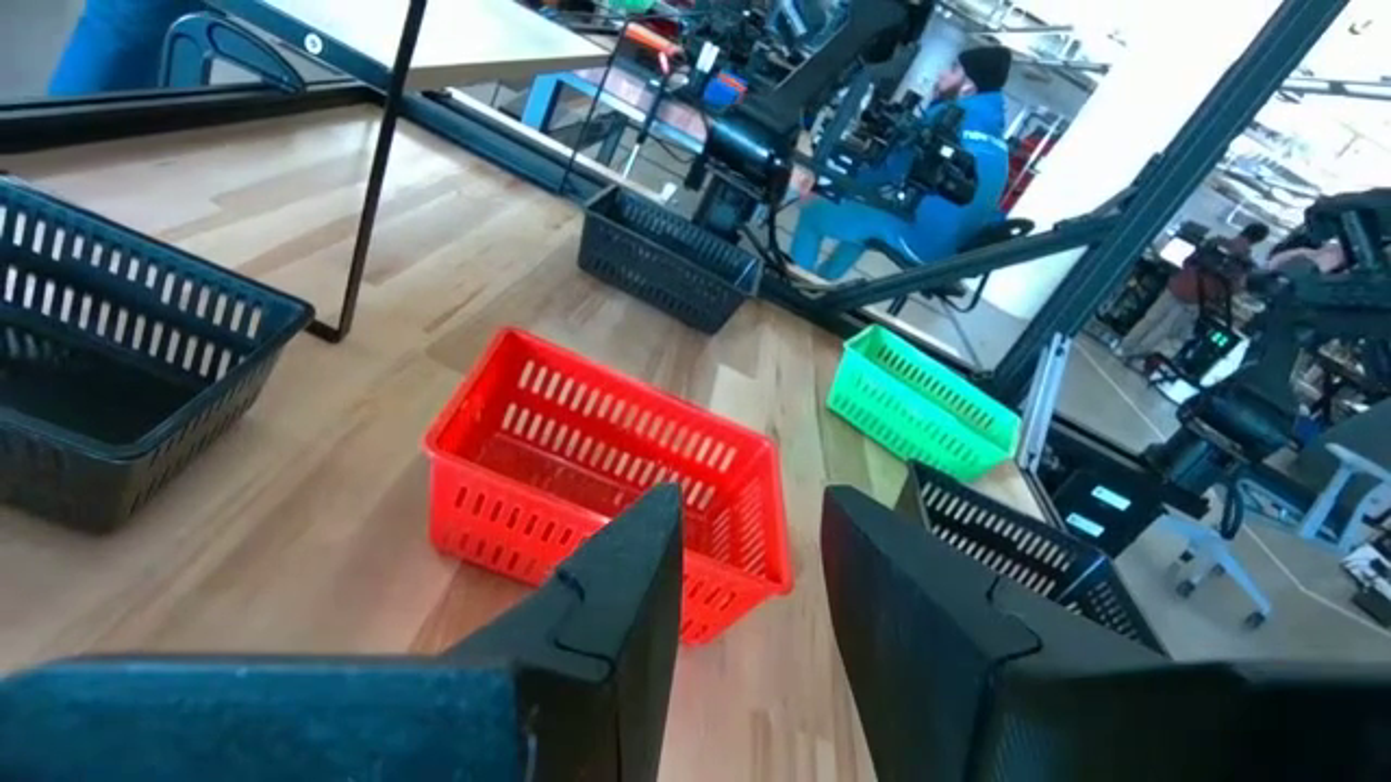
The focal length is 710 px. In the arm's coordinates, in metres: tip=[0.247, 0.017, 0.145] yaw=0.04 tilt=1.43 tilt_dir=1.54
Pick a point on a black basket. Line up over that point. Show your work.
Black basket: at (146, 335)
Spot straight below the gripper: below the picture
Offset right in the picture ≈ -0.199 m
Offset up in the picture ≈ 0.182 m
Picture right, in the arm's axes = (cos(yaw), sin(yaw)) = (cos(0.04), sin(0.04)) = (0.999, 0.040)
Picture up, in the arm's axes = (-sin(yaw), cos(yaw)) = (-0.040, 0.999)
Move = offset right · picture right + offset up · picture up = -0.199 · (0.999, 0.040) + 0.182 · (-0.040, 0.999) = (-0.206, 0.174) m
Target = tip + move = (0.247, 0.017) + (-0.206, 0.174) = (0.041, 0.191) m
Length of the move = √((-0.206)² + 0.174²) = 0.270 m
Already lined up (within 0.02 m)? 0.270 ≥ 0.02, so no
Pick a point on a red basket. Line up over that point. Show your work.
Red basket: at (557, 435)
Spot straight below the gripper: below the picture
Offset right in the picture ≈ -0.023 m
Offset up in the picture ≈ 0.231 m
Picture right, in the arm's axes = (cos(yaw), sin(yaw)) = (cos(0.04), sin(0.04)) = (0.999, 0.040)
Picture up, in the arm's axes = (-sin(yaw), cos(yaw)) = (-0.040, 0.999)
Move = offset right · picture right + offset up · picture up = -0.023 · (0.999, 0.040) + 0.231 · (-0.040, 0.999) = (-0.032, 0.230) m
Target = tip + move = (0.247, 0.017) + (-0.032, 0.230) = (0.215, 0.247) m
Length of the move = √((-0.032)² + 0.230²) = 0.232 m
Already lined up (within 0.02 m)? 0.232 ≥ 0.02, so no
